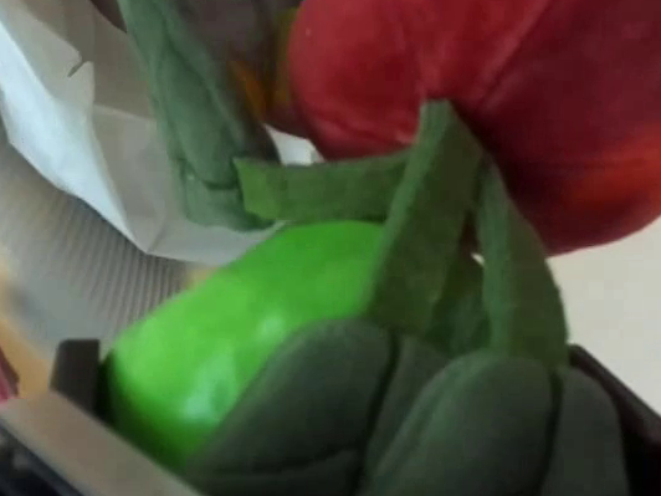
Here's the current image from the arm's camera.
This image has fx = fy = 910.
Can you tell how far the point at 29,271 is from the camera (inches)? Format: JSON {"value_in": 14.5}
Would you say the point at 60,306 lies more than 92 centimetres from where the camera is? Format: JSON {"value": false}
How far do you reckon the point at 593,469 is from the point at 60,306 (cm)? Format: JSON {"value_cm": 29.0}
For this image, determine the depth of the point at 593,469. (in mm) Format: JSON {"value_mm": 122}
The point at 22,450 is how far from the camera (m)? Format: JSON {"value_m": 0.107}
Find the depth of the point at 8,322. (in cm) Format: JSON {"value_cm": 36.9}
